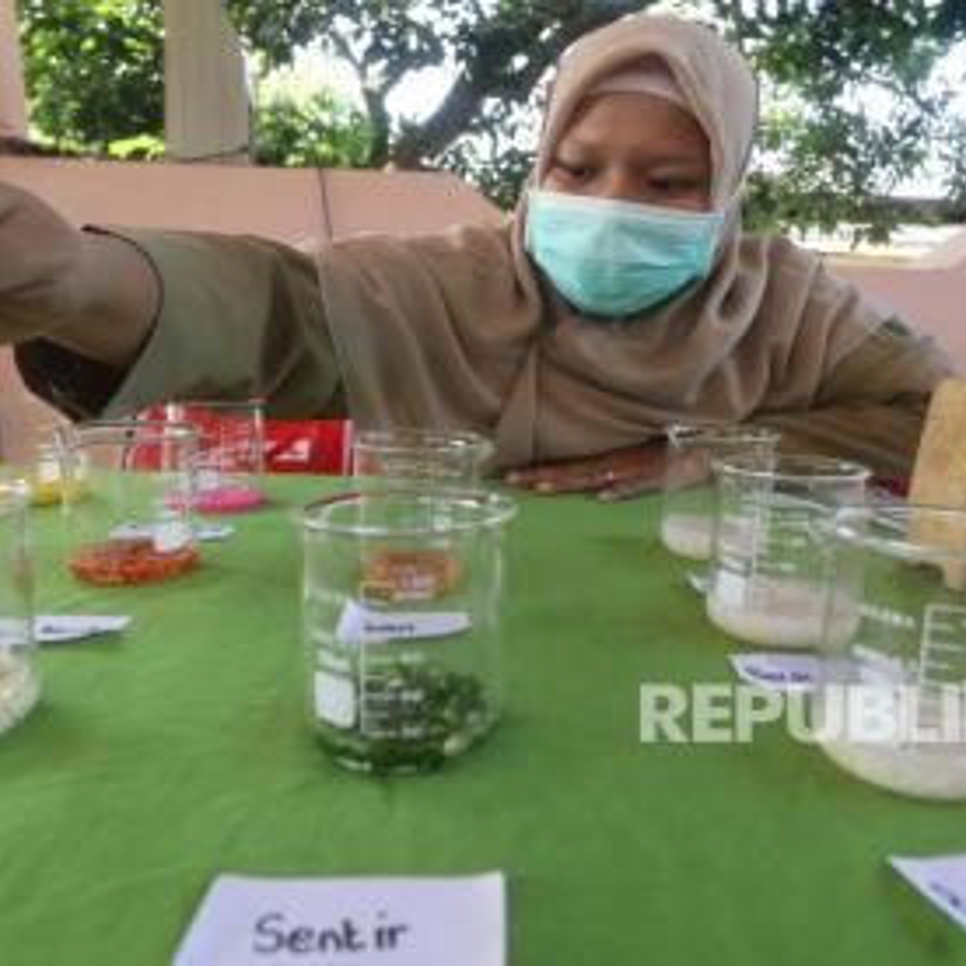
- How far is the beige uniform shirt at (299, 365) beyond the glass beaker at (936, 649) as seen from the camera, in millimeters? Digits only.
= 404
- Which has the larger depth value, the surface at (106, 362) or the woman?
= woman
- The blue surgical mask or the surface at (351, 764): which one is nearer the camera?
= surface at (351, 764)
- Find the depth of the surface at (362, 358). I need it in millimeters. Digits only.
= 855
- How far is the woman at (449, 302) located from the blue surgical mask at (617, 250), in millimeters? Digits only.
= 141
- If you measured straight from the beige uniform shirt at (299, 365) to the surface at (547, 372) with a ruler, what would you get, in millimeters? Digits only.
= 200
